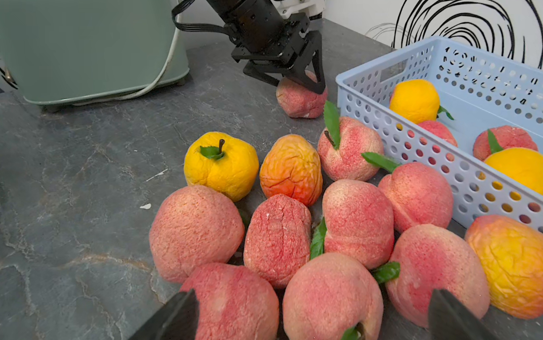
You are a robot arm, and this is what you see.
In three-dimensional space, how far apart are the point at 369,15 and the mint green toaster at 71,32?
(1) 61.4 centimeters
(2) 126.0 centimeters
1

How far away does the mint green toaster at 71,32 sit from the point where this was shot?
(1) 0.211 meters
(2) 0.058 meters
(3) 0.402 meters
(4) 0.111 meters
3

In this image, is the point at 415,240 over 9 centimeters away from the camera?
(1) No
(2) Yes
2

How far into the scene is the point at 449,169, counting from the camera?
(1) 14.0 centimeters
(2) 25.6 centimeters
2

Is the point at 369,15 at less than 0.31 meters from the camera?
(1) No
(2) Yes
1

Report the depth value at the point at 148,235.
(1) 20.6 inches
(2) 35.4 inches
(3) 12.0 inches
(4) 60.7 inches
3

